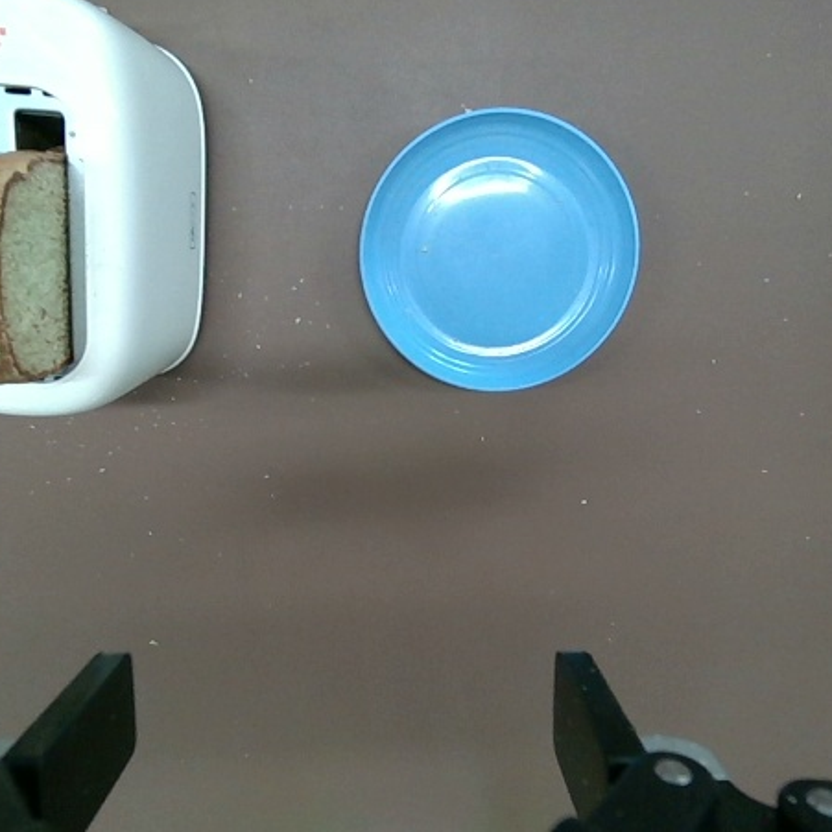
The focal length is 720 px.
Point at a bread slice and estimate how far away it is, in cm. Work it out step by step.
Pixel: (10, 196)
Edges: (10, 154), (15, 380)
Span in the image = √((15 − 10)² + (380 − 154)²) = 226 px
Actual span ≈ 10.1 cm
Distance from the camera = focal length × actual span ÷ span in the image = 720 × 10.1 ÷ 226 = 32.2 cm
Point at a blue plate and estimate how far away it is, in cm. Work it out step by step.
Pixel: (502, 231)
Edges: (499, 109), (499, 390)
Span in the image = 390 − 109 = 281 px
Actual span ≈ 19.5 cm
Distance from the camera = focal length × actual span ÷ span in the image = 720 × 19.5 ÷ 281 = 50.0 cm
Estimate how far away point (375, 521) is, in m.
0.579
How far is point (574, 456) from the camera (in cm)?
56.7
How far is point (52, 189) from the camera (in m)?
0.348
